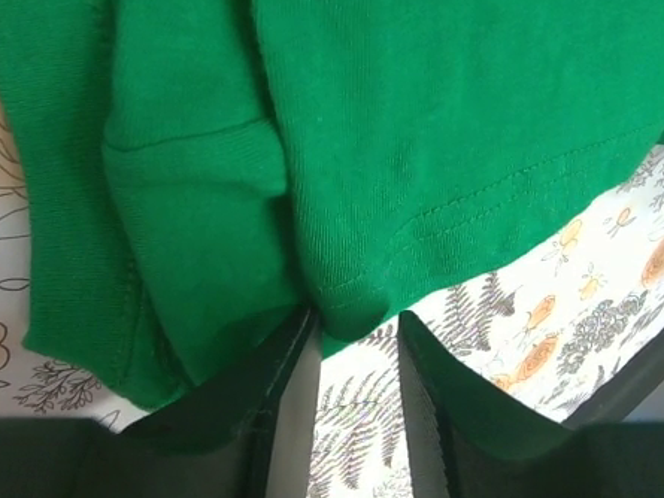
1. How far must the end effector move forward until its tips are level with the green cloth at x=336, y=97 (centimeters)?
1.0 centimeters
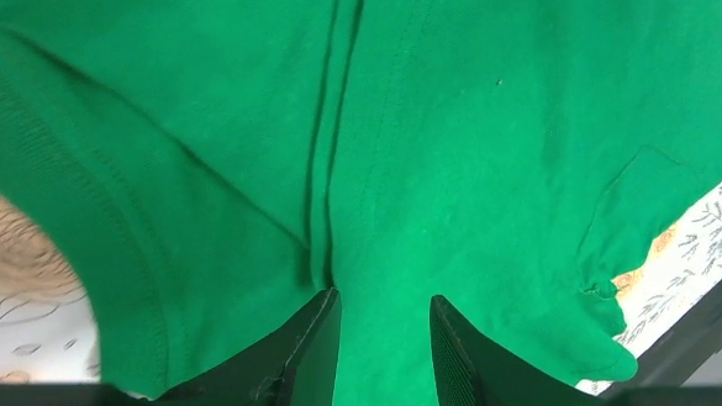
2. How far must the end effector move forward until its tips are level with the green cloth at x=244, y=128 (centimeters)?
3.7 centimeters
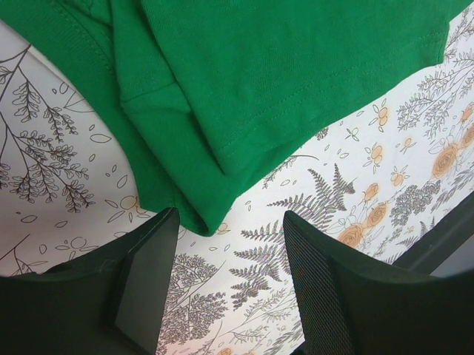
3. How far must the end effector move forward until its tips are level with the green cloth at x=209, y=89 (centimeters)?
4.6 centimeters
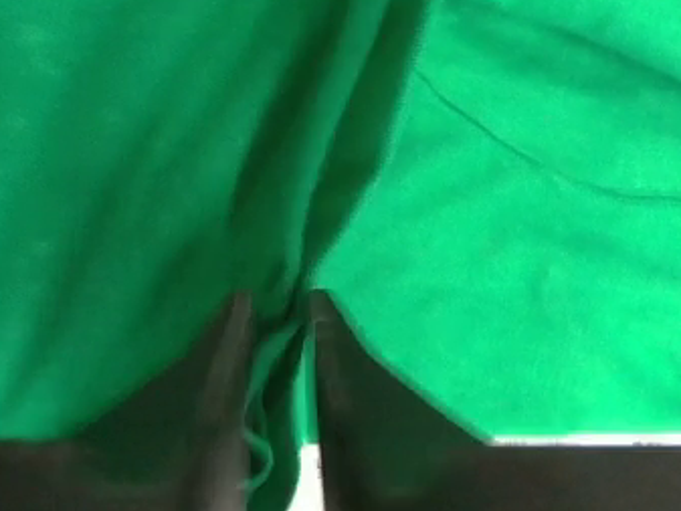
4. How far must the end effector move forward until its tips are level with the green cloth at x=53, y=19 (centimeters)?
4.6 centimeters
